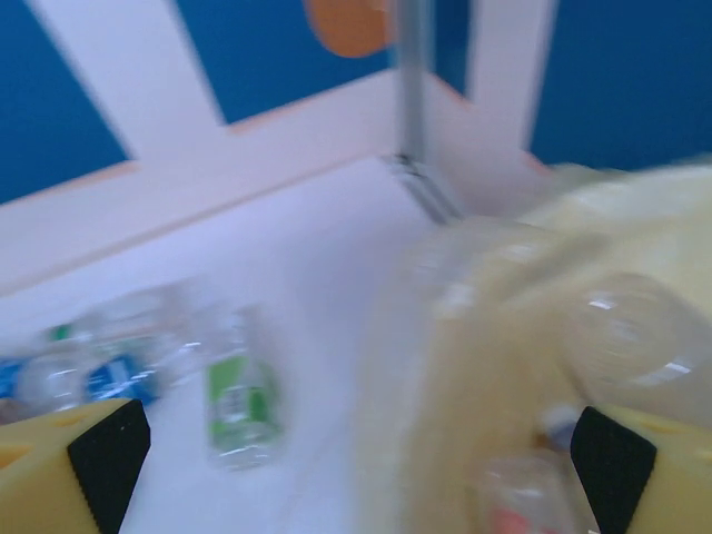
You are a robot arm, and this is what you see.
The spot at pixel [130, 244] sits 650 mm from the camera.
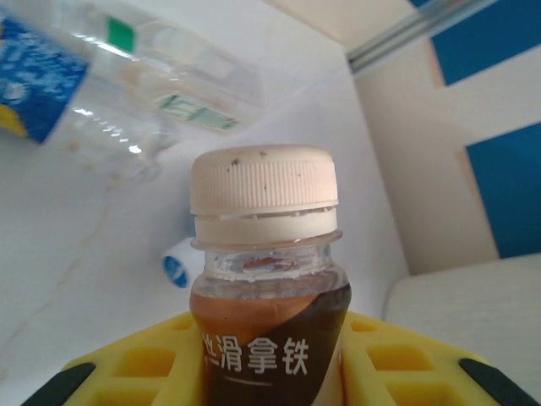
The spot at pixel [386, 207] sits 574 mm from the camera.
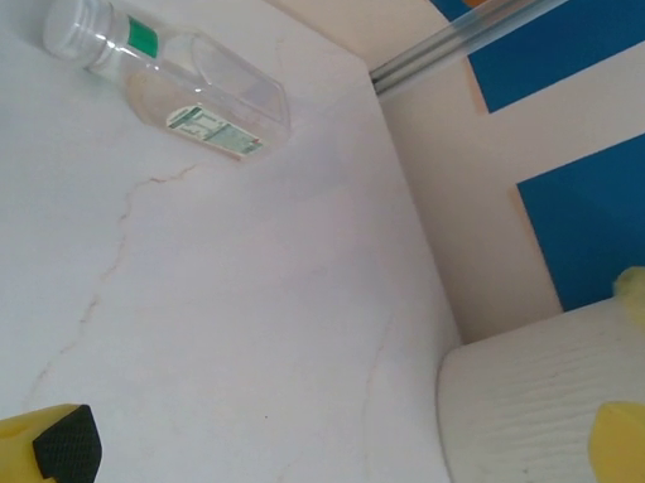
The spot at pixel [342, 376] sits 417 mm from the camera.
